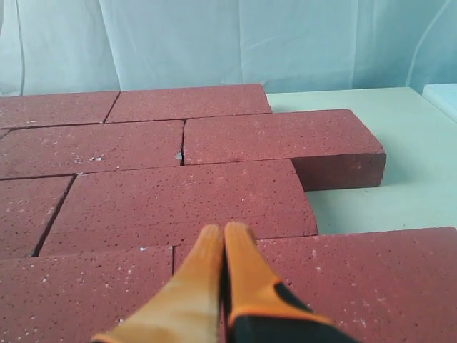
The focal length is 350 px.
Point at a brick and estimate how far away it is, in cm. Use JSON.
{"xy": [335, 153], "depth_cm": 40.6}
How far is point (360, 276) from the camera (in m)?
0.27
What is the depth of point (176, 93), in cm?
56.9
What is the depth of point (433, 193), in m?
0.42
